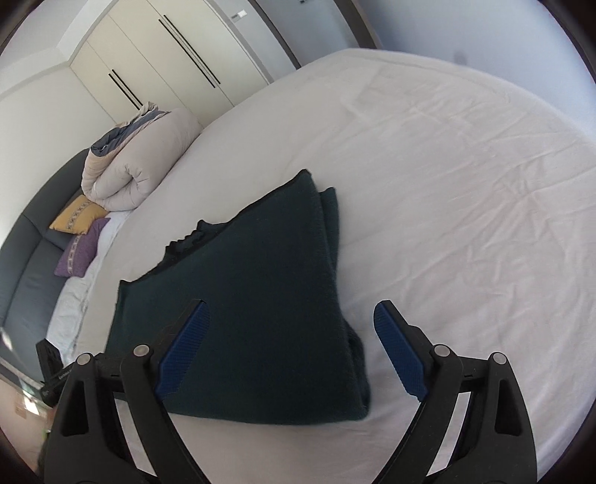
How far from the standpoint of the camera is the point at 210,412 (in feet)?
0.556

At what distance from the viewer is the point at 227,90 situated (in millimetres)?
1754

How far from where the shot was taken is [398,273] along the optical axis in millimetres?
170

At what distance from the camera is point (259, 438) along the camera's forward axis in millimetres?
140

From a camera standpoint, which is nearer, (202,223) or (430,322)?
(430,322)

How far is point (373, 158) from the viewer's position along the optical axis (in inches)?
10.67

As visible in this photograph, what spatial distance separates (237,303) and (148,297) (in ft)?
0.807

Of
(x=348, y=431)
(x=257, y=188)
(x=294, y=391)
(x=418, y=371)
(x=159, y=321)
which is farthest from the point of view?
(x=257, y=188)

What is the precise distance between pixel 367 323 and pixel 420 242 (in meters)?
0.081

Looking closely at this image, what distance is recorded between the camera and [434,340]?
12.6cm

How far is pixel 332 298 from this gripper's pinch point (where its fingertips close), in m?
0.059

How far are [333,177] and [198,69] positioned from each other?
2182 millimetres

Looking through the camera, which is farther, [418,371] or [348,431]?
[348,431]

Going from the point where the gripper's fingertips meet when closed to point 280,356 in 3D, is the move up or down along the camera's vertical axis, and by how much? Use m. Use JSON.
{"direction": "down", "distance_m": 0.055}

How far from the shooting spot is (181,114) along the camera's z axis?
118.1 centimetres

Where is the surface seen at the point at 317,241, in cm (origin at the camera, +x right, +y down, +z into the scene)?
(2.5, -0.2, 22.1)

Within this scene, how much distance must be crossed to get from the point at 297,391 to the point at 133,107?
2.790 m

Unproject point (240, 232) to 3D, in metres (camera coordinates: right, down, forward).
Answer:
(-0.067, -0.013, 0.304)

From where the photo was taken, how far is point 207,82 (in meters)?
1.679

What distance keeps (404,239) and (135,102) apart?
273.9cm

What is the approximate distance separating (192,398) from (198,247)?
0.235 m

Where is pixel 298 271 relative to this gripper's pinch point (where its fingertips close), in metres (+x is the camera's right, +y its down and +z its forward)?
(0.005, -0.010, 0.083)

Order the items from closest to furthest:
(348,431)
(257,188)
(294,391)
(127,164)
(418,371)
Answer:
1. (418,371)
2. (348,431)
3. (294,391)
4. (257,188)
5. (127,164)

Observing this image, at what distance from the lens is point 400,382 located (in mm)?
122

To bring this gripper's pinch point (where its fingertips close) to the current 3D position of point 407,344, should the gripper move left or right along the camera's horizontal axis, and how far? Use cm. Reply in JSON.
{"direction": "right", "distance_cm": 4.5}

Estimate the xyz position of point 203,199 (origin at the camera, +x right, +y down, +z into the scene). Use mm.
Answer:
(-198, -97, 491)
